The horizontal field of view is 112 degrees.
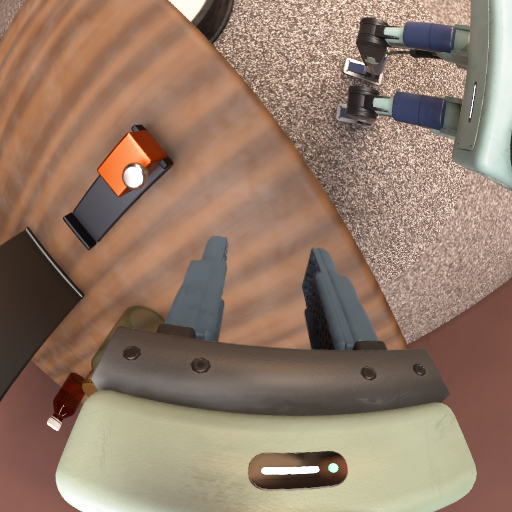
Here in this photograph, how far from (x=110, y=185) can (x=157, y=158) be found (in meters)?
0.049

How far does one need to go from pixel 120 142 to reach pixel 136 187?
4.6 cm

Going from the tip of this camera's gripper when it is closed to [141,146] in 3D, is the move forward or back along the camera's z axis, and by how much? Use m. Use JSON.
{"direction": "forward", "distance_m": 0.032}

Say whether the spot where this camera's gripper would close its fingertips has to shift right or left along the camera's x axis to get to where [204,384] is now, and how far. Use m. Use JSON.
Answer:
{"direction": "left", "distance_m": 0.018}

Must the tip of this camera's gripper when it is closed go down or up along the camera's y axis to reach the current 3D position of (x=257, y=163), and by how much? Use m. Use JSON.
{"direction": "up", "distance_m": 0.088}

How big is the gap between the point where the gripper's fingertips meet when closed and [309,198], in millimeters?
112

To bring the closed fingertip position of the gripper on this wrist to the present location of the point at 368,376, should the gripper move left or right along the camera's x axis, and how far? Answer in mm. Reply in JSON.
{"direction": "right", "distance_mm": 23}

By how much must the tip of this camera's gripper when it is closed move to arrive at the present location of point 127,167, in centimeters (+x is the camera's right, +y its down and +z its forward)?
(-10.4, -7.1, 2.1)

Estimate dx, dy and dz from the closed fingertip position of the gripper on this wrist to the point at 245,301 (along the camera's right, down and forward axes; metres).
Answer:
(-0.019, 0.049, 0.149)

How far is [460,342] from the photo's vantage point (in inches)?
46.28

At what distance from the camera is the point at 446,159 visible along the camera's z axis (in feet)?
3.015

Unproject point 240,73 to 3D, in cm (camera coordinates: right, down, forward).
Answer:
(-6.1, -72.0, 86.0)

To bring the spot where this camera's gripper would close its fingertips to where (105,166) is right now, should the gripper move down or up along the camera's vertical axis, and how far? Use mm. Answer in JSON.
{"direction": "up", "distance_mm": 82}

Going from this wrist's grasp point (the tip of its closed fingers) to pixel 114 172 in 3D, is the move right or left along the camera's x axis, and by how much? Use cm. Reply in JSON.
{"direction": "left", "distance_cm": 12.8}

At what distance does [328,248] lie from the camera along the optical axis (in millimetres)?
261

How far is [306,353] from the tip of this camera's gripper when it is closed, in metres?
0.091

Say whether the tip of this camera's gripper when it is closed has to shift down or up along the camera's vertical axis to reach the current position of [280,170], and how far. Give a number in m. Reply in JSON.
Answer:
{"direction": "up", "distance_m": 0.082}

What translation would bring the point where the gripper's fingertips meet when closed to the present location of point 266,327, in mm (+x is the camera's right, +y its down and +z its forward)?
(7, 85, 166)

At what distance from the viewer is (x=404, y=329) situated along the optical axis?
4.575ft
